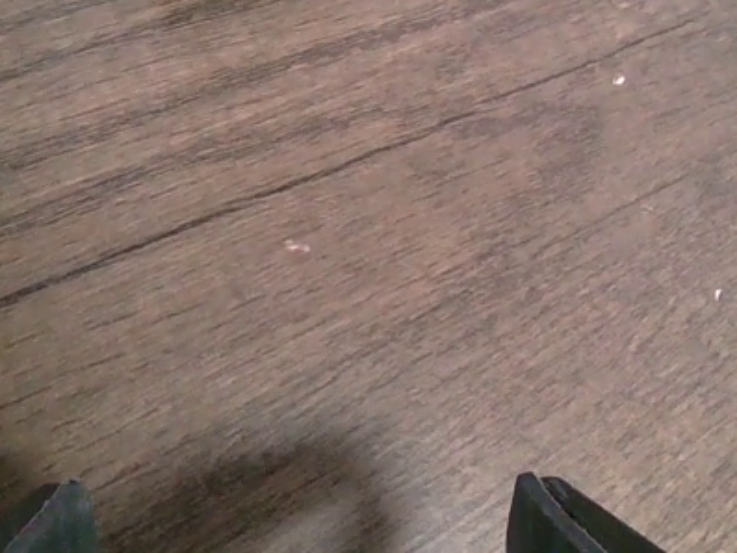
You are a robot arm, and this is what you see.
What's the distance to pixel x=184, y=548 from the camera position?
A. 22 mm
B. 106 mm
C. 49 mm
B
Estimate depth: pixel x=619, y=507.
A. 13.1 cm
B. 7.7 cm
A
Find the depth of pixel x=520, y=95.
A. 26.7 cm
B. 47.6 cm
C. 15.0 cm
C
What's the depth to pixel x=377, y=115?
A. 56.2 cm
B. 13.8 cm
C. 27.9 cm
B
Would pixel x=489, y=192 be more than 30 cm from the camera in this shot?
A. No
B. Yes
A
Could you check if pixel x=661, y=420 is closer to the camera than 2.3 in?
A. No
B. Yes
A
